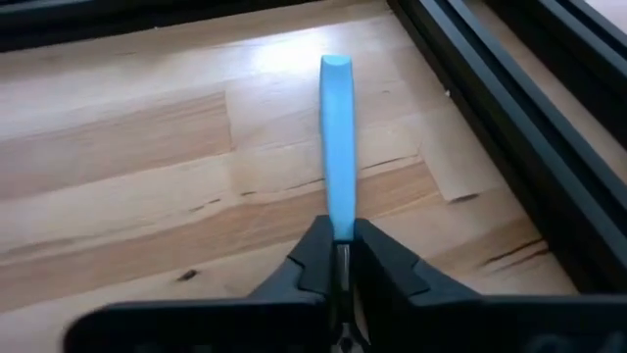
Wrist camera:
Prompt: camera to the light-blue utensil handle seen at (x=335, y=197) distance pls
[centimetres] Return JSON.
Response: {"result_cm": 11.4}

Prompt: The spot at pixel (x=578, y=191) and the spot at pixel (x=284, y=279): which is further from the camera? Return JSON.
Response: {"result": "spot at pixel (x=578, y=191)"}

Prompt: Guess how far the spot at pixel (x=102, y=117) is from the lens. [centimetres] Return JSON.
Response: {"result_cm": 14.3}

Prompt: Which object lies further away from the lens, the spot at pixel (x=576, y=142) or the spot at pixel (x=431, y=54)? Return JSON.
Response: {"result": "spot at pixel (x=431, y=54)"}

